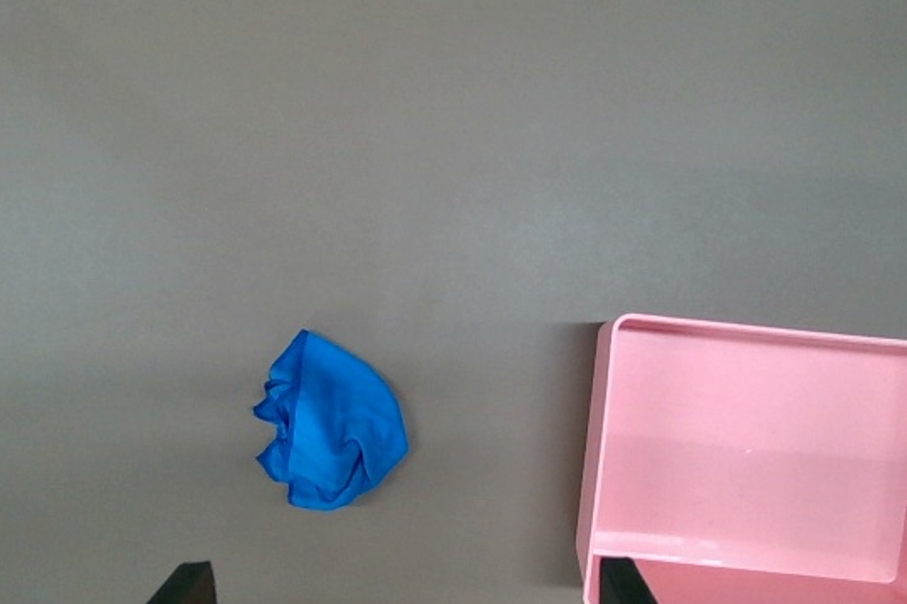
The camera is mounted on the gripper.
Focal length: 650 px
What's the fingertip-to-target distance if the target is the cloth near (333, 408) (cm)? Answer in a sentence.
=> Measured from the fingertips, the cloth near (333, 408) is 43.7 centimeters away.
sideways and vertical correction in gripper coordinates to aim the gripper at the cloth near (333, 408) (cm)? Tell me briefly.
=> Shift 9.1 centimeters left and 5.6 centimeters down.
